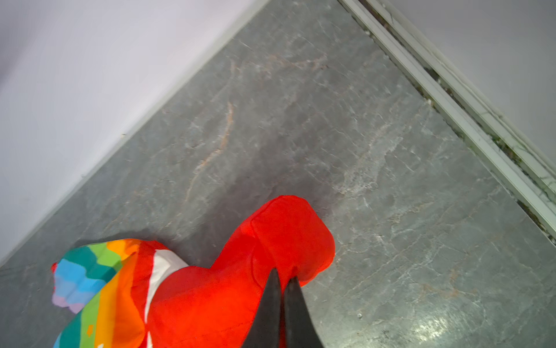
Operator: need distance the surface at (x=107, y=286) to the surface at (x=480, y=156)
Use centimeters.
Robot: 55.0 cm
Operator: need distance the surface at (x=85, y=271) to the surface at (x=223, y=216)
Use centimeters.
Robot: 32.6 cm
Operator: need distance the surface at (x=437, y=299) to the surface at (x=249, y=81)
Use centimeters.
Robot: 36.5 cm
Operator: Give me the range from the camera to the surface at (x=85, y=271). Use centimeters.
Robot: 38.5 cm
